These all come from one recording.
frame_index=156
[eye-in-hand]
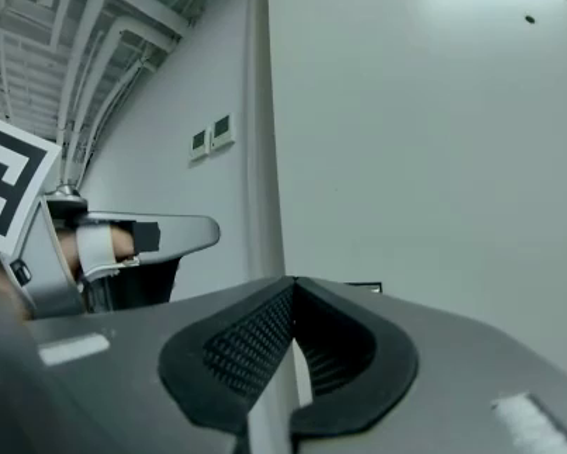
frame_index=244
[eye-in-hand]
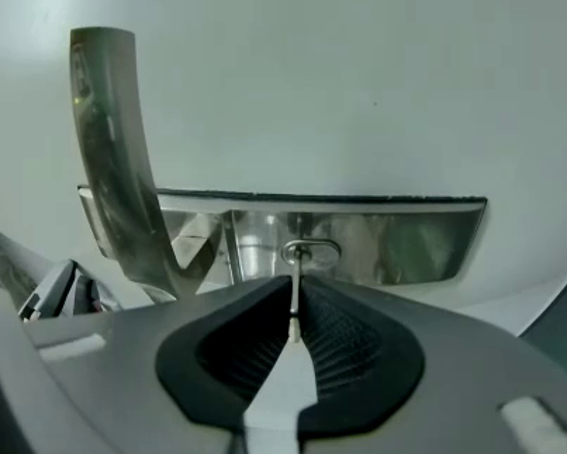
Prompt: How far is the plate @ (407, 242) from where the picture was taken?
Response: Approximately 6.4 inches.

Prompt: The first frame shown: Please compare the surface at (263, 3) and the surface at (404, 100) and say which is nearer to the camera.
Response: It looks like the surface at (404, 100) is nearer.

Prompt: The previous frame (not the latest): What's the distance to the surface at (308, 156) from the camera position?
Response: 11.0 inches or so.

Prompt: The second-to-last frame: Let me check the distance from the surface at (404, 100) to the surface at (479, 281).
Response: I get 9.0 inches.

